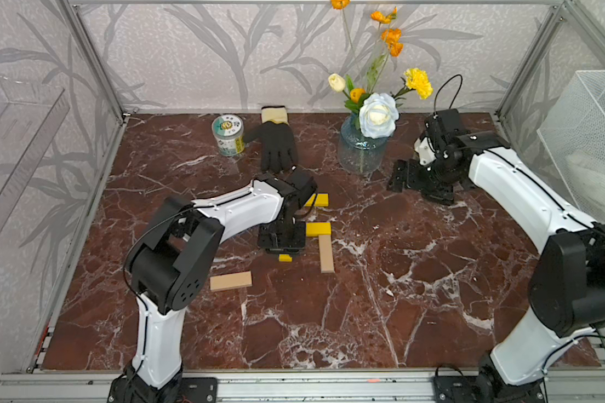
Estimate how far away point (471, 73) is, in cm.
117.8
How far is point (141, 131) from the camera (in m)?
1.195
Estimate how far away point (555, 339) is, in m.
0.516
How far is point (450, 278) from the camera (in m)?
0.904
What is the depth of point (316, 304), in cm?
86.9
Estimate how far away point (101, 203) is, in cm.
103.4
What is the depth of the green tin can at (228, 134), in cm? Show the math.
Real size ≈ 12.1 cm
Edge pixels: (225, 113), (232, 156)
Apparent size = √((232 − 225)² + (156 − 113)²) = 44 px
Focal length ≈ 400 px
Distance = focal length × real size / apparent size = 400 × 12.1 / 44 = 110.0 cm
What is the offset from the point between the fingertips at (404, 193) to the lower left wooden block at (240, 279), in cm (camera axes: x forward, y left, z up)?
-0.4, 36.6, -19.2
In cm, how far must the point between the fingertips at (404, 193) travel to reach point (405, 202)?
14.8
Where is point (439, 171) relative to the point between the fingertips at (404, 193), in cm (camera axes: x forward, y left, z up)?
-15.6, -2.2, 5.7
